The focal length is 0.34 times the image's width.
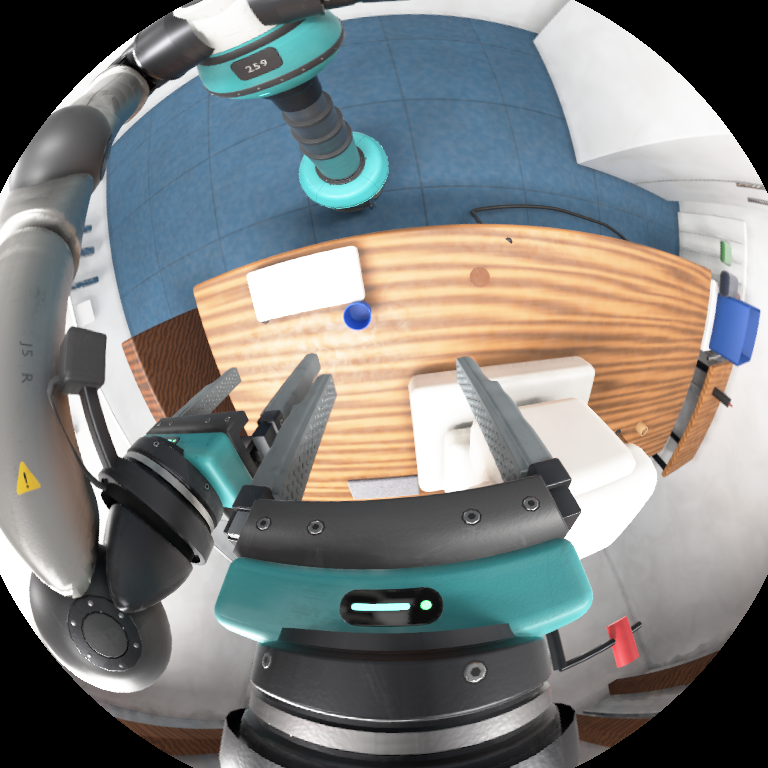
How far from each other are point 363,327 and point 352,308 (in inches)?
3.07

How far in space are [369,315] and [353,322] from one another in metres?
0.05

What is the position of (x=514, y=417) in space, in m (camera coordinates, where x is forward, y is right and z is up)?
(0.096, 0.054, -0.014)

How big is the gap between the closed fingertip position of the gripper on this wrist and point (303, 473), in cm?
8.9

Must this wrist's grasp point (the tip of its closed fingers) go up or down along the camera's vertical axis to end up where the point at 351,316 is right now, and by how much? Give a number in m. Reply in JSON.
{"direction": "up", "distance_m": 0.174}

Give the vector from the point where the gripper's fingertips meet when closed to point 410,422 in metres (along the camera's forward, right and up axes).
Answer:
(0.665, 0.079, -0.130)

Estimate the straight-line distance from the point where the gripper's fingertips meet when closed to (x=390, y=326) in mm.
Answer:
540

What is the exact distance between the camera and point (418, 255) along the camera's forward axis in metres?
0.59

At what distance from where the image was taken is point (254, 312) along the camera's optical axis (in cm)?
66.7

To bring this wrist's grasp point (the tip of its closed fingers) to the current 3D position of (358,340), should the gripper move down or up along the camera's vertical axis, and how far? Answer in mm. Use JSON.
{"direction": "up", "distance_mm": 116}

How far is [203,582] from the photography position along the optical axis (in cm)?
162.8

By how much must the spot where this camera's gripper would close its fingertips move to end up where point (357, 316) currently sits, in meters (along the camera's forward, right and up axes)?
(0.498, -0.077, 0.174)

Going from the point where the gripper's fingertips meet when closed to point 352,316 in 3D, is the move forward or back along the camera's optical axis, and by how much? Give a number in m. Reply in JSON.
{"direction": "forward", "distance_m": 0.498}

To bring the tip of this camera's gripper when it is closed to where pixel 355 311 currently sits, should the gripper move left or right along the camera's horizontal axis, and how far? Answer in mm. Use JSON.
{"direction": "left", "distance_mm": 82}

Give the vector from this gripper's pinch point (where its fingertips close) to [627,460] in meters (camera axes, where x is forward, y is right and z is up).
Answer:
(0.159, 0.466, -0.153)

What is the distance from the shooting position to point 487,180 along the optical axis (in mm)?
1012

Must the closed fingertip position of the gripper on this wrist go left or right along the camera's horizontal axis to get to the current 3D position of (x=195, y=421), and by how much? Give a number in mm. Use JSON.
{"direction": "left", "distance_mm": 116}

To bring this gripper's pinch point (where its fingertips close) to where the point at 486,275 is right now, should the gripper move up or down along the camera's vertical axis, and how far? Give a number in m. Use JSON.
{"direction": "up", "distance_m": 0.282}

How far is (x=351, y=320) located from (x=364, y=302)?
0.06 meters

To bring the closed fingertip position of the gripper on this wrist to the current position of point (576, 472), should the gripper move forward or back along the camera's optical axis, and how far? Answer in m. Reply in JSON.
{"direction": "forward", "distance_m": 0.181}
